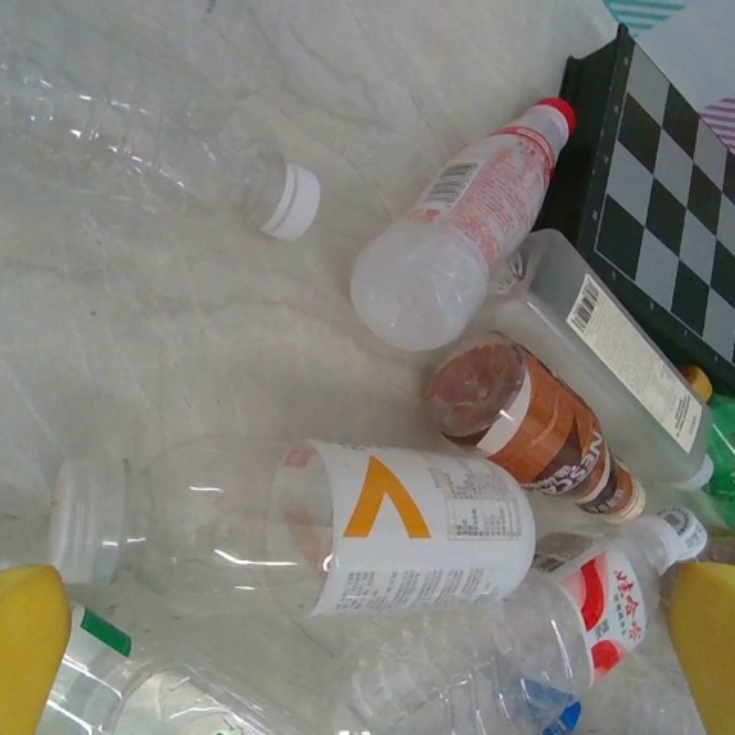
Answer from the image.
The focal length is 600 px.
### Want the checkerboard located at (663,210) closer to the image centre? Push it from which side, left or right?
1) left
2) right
2

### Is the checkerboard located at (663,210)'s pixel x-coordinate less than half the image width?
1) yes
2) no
2

